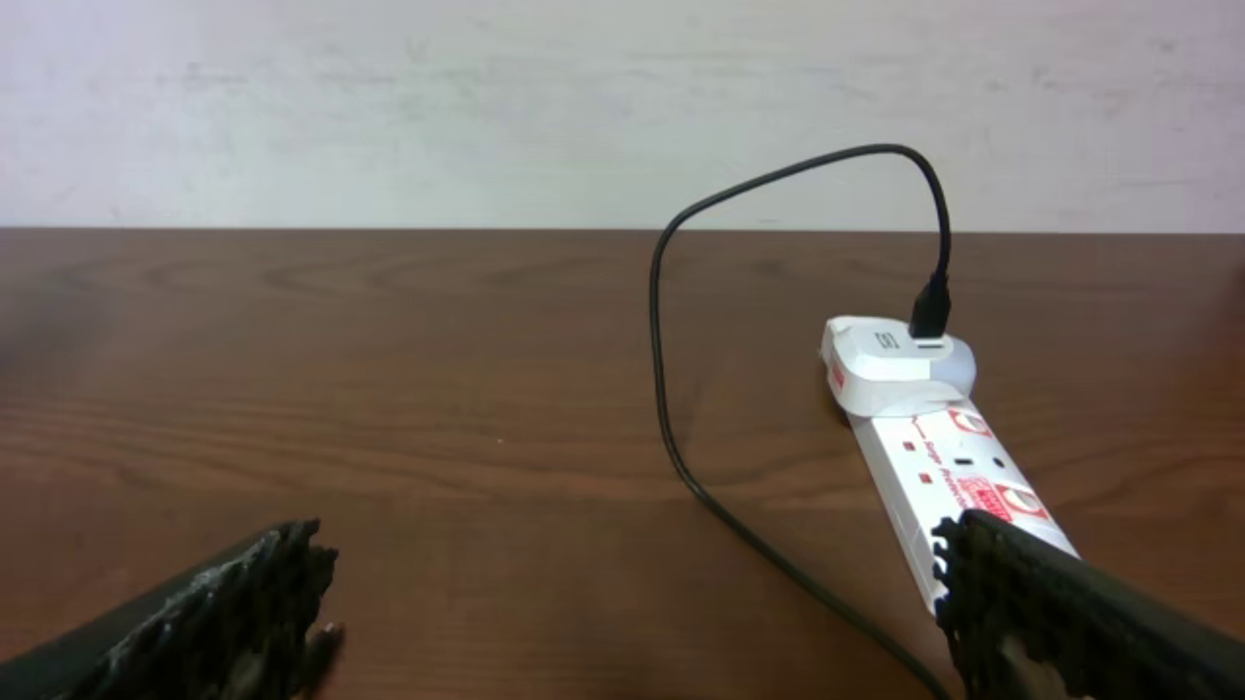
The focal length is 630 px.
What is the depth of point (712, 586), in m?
0.271
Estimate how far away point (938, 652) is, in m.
0.241
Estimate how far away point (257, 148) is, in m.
0.579
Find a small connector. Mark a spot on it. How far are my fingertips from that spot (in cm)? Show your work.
Where the fingertips would meet: at (615, 578), depth ≈ 9.5 cm
Small connector: at (930, 310), depth ≈ 33.1 cm
Ahead = object depth - fingertip depth = 33.1 - 9.5 = 23.6 cm
Right of the fingertips ≈ 16.6 cm
Down from the fingertips ≈ -5.4 cm
Distance = √(ahead² + right² + down²) = √(23.6² + 16.6² + (-5.4)²) = 29.4 cm
